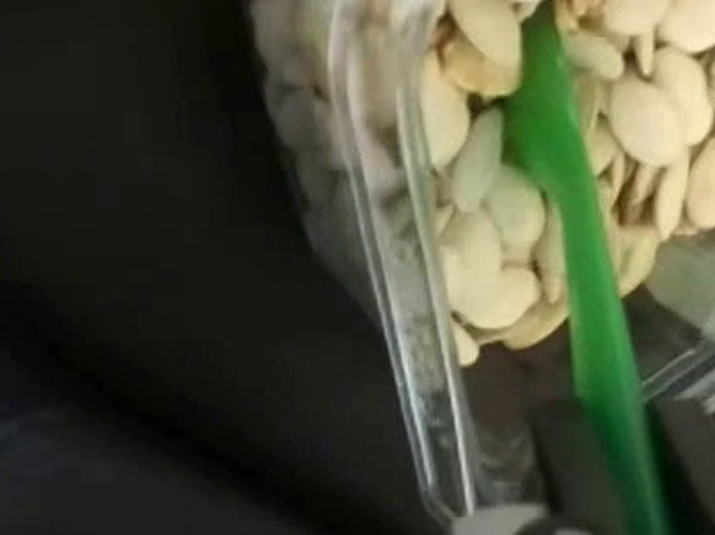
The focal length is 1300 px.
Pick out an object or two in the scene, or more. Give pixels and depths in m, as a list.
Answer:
- slim green plastic spoon (598, 310): 0.174 m

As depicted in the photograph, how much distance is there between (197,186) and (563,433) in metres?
0.11

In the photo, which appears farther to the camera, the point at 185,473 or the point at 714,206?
the point at 714,206

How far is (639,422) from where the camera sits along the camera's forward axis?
160 millimetres

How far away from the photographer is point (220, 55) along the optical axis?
0.23 metres

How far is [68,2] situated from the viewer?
0.21m

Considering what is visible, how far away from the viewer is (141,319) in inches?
9.85

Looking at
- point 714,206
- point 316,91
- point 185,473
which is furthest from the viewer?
point 714,206

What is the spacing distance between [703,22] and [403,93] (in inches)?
3.12

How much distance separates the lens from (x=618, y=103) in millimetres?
237

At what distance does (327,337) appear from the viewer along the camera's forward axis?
0.940ft

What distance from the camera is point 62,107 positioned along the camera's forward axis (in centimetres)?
21.9

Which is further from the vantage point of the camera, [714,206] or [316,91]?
[714,206]

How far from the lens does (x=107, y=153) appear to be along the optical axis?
8.99 inches

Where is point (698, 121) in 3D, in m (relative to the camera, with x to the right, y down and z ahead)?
(0.064, -0.027, 0.246)

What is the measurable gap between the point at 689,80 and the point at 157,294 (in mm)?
108

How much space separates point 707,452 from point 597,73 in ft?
0.33

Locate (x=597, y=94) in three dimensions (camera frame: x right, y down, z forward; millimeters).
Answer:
(43, -31, 233)
